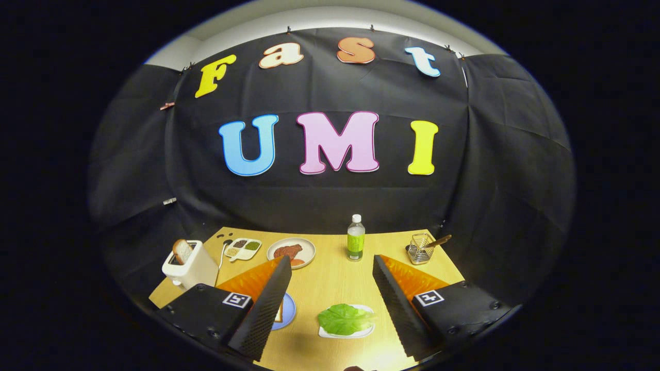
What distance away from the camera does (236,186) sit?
79.0cm

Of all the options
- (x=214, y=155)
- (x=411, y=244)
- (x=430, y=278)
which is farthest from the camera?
(x=214, y=155)

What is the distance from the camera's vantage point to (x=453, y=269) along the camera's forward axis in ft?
1.400

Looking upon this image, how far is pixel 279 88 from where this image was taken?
625 millimetres

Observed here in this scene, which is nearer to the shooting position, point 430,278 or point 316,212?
point 430,278

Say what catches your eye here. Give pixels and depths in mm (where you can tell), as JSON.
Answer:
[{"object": "counter", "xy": [330, 281], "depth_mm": 492}, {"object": "white tray", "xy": [325, 334]}, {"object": "toasted bread slice", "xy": [182, 251]}, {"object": "leafy greens", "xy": [344, 318], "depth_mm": 315}]

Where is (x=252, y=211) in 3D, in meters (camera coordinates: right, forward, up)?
(-0.447, 0.835, -0.116)

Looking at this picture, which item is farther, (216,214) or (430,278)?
(216,214)

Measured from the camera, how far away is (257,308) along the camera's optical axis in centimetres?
6.2

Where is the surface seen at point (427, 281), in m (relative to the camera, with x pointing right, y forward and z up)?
(0.062, 0.087, -0.069)

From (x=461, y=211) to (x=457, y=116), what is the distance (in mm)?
609

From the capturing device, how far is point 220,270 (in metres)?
0.494

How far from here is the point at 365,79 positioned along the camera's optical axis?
0.609 metres

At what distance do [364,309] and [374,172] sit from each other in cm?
62.4

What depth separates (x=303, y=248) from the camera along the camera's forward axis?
0.683 metres

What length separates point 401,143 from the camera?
703 mm

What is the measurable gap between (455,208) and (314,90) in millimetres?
1024

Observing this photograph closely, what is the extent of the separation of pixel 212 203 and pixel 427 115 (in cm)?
132.4
